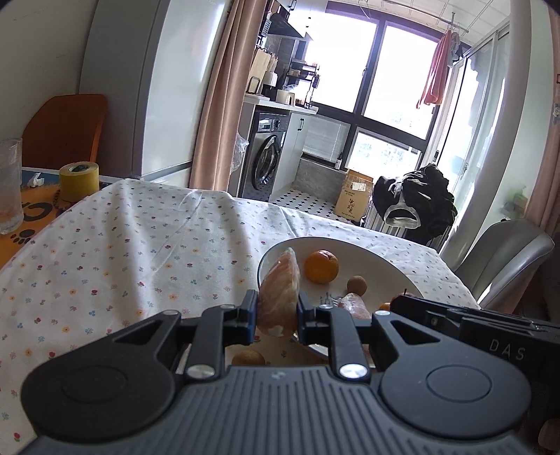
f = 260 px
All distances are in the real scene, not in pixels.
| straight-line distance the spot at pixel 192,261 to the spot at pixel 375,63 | 275.5 cm |
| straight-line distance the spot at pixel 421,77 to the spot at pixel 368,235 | 246.8 cm |
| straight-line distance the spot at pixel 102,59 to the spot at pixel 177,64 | 36.2 cm |
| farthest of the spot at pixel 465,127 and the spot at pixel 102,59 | the spot at pixel 465,127 |
